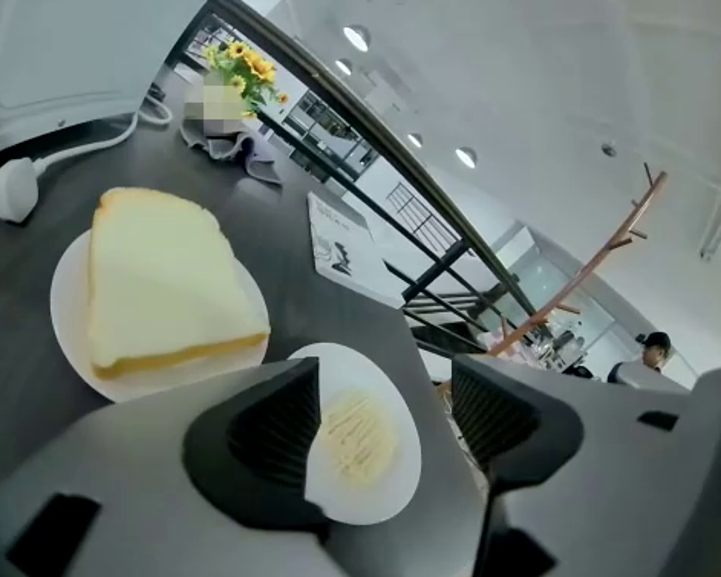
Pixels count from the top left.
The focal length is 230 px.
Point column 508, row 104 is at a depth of 2764 mm.
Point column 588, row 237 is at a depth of 2498 mm.
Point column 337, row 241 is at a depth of 419 mm.
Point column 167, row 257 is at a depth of 129 mm.
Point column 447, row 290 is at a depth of 3430 mm.
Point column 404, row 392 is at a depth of 280 mm.
